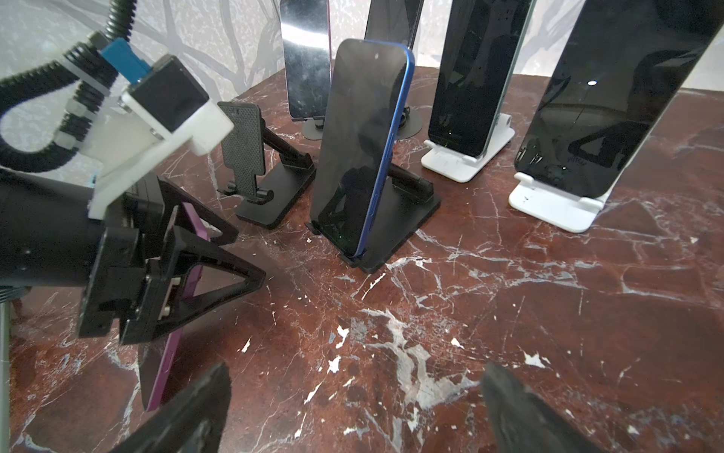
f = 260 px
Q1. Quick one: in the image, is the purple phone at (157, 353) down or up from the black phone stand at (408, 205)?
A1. down

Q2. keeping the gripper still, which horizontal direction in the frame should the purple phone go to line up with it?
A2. right

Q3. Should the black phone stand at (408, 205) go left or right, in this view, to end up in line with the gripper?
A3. left

